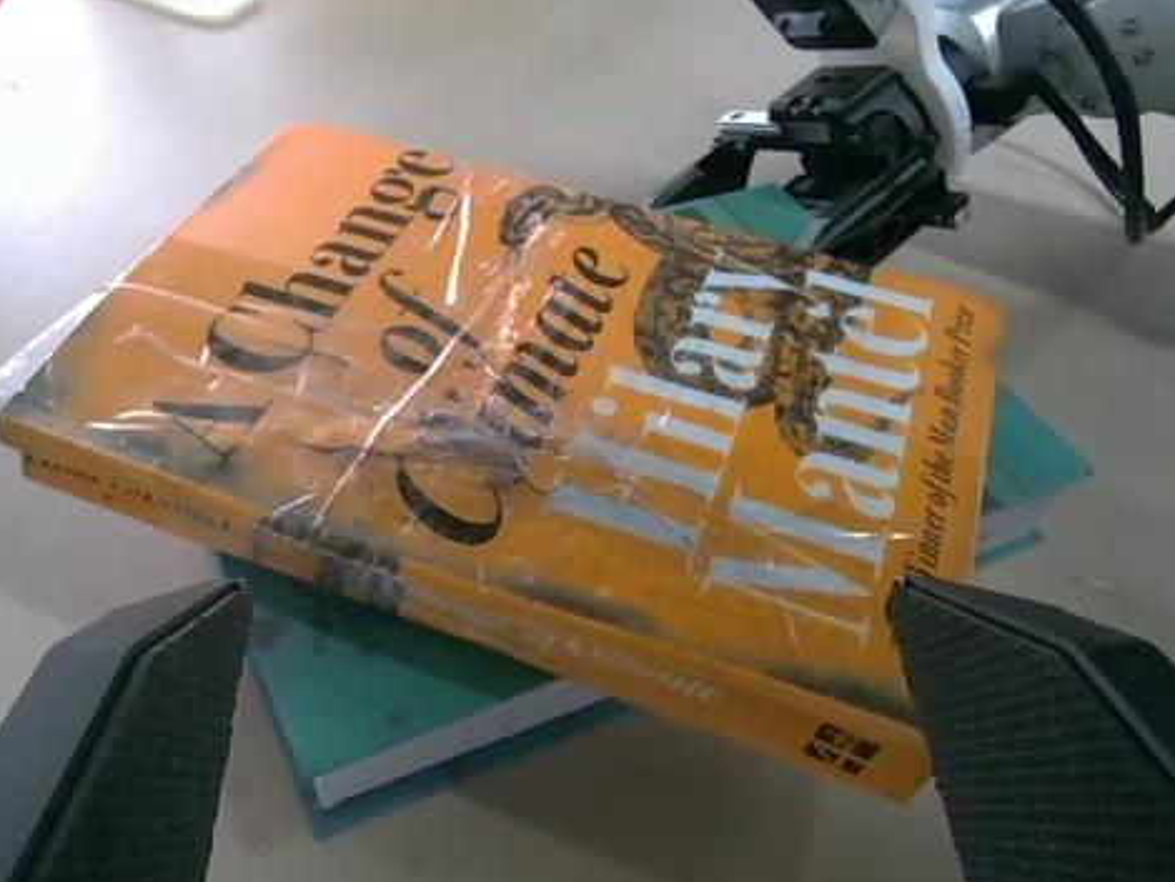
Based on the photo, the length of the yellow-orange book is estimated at 8.9 inches.
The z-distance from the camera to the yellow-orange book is 9.2 inches.
